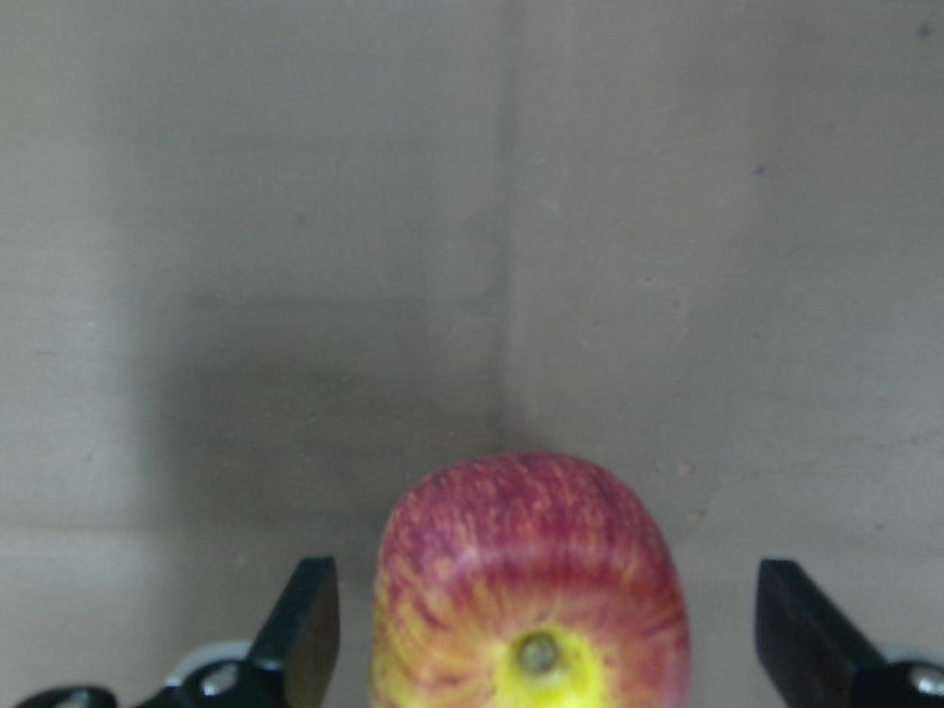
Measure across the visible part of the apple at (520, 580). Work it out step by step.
True span ~ 6.6 cm
Edges: (375, 580), (677, 580)
Span in the image = 677 - 375 = 302 px
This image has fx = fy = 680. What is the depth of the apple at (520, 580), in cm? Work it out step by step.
Distance = focal length * true span / span in the image = 680 * 6.6 / 302 = 14.9 cm
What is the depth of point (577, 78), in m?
0.178
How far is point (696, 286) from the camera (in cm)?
18.7
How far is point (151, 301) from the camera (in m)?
0.189
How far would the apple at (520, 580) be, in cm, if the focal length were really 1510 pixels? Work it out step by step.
Distance = focal length * true span / span in the image = 1510 * 6.6 / 302 = 33.0 cm
